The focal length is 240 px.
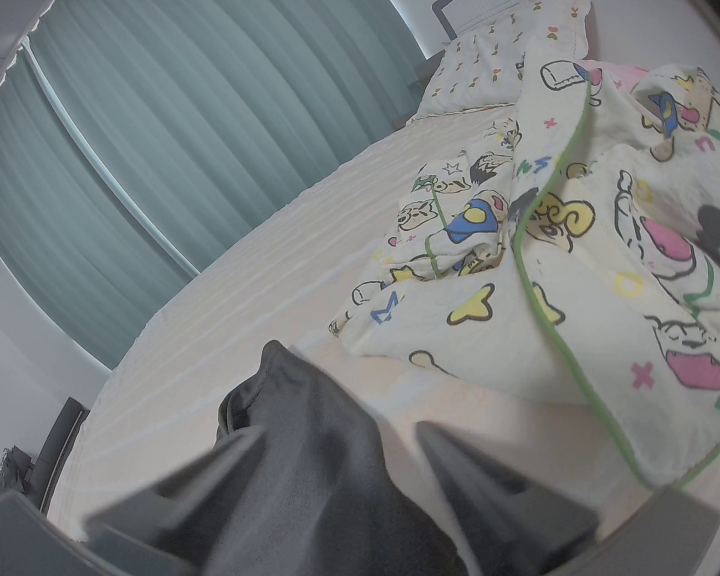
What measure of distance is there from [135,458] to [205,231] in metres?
1.291

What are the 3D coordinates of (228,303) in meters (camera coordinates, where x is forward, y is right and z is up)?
(0.356, -0.217, -0.024)

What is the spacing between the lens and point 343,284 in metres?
0.212

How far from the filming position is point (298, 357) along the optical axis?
6.51 inches

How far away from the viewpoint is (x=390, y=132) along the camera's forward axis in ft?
3.932

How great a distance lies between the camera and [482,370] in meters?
0.084

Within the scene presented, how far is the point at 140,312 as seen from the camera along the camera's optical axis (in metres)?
1.245

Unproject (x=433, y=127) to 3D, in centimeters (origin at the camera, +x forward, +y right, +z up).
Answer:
(60.9, 21.9, 46.3)

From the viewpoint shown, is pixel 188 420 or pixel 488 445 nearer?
pixel 488 445

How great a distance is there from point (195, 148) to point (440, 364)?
1436 millimetres

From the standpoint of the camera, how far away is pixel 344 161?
1.203 metres

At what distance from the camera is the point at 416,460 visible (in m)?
0.081

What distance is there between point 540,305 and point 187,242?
1548 millimetres

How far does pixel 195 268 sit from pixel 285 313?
4.545 feet

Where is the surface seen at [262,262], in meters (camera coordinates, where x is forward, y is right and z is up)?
(0.421, -0.183, 0.049)

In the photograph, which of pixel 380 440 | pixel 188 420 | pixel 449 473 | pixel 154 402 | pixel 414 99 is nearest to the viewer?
pixel 449 473

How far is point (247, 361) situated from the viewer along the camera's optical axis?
0.197 metres

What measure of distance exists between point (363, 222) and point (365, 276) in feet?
0.452

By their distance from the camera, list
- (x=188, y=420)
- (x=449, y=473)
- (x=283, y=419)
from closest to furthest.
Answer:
(x=449, y=473)
(x=283, y=419)
(x=188, y=420)

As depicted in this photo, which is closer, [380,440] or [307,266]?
[380,440]

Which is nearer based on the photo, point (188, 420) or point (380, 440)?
point (380, 440)

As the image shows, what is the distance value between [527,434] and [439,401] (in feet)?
0.129

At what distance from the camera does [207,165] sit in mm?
1012
